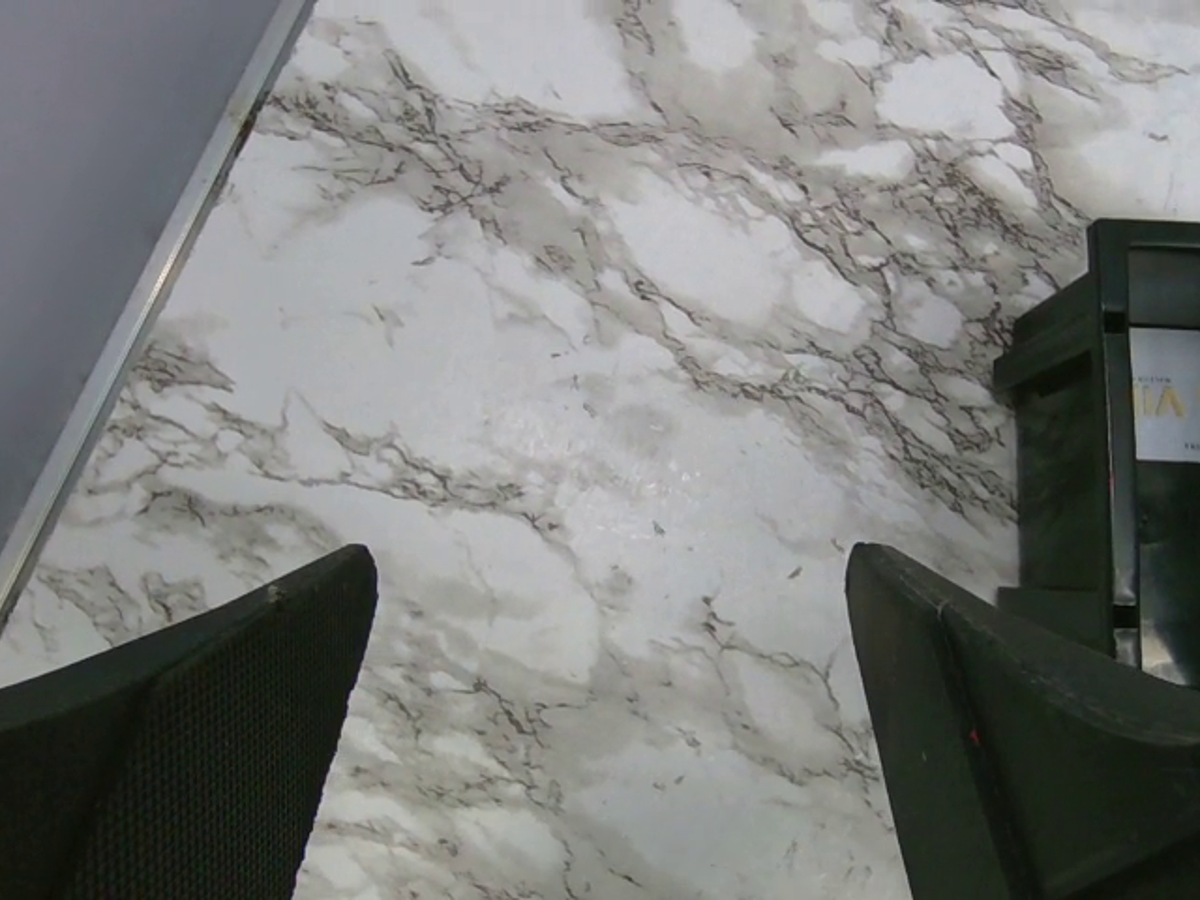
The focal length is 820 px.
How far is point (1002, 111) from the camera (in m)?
0.342
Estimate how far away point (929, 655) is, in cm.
10.8
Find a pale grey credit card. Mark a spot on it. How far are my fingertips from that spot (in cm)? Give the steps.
Where the fingertips would meet: at (611, 561), depth ≈ 14.9 cm
Pale grey credit card: at (1182, 360), depth ≈ 32.5 cm
Ahead = object depth - fingertip depth = 32.5 - 14.9 = 17.6 cm
Right of the fingertips ≈ 22.1 cm
Down from the fingertips ≈ -5.9 cm
Straight-line distance = √(ahead² + right² + down²) = √(17.6² + 22.1² + (-5.9)²) = 28.9 cm
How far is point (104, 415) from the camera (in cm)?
32.0
